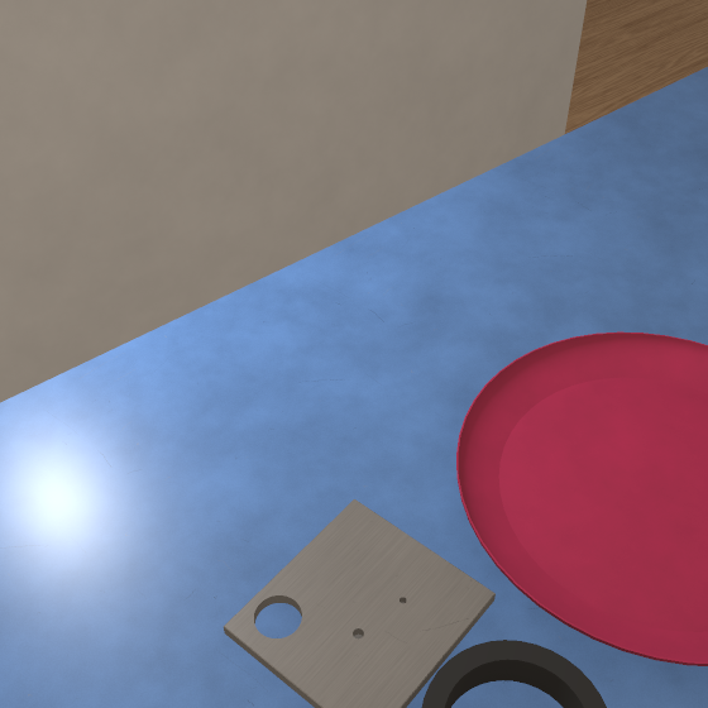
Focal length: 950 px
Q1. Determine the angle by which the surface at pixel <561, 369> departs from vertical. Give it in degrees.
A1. 69 degrees.

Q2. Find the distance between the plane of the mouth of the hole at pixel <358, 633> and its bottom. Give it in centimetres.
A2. 0.7 cm.

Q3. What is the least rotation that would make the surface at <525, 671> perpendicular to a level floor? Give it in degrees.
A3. 0 degrees.

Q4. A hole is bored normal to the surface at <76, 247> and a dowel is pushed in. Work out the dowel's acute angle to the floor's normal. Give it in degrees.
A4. 90 degrees.

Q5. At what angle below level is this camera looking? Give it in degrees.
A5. 44 degrees.

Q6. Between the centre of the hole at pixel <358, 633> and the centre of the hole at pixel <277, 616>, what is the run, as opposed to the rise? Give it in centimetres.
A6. 4.8 cm.

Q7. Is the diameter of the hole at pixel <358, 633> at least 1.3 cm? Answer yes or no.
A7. No.

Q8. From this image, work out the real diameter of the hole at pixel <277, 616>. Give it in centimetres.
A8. 2.8 cm.

